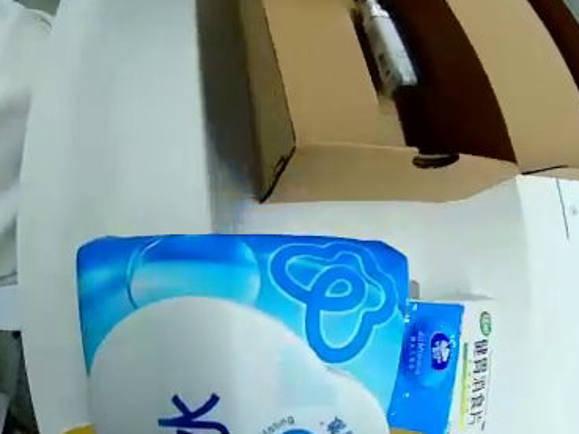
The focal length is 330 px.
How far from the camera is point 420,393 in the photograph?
0.492 feet

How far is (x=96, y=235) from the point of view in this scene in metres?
0.19

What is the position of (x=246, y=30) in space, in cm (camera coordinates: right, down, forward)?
(-2.7, -14.7, 22.8)

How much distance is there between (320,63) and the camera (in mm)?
262

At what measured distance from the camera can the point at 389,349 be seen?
76mm

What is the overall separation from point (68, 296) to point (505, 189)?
1.306ft

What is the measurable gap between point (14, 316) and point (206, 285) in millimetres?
318

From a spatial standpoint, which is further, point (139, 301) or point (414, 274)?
point (414, 274)

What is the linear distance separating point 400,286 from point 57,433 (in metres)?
0.23

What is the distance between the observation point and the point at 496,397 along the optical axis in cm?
24.3

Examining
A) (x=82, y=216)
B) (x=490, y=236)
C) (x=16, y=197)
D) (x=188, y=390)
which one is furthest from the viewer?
(x=490, y=236)

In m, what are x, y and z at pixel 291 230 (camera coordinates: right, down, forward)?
(0.002, 0.009, 0.223)

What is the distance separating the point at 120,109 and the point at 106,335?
0.661 ft

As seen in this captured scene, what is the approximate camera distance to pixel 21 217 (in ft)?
0.58

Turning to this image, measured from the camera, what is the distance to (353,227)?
0.772 feet

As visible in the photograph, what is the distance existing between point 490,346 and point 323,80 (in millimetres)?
248

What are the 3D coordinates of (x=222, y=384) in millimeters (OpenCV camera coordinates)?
(-13, 34, 60)

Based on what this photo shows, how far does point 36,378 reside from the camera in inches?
6.09

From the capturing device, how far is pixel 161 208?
0.20 metres

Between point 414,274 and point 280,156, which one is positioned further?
point 414,274

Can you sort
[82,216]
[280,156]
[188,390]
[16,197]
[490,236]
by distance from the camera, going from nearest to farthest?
[188,390], [280,156], [82,216], [16,197], [490,236]

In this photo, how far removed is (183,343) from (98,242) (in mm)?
36

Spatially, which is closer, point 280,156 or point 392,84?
point 280,156
